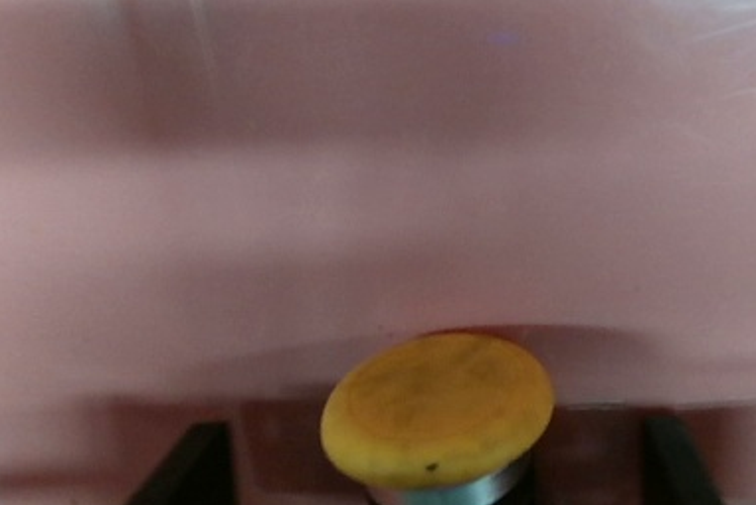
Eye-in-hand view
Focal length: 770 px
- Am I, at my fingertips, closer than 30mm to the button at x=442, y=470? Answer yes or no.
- No.
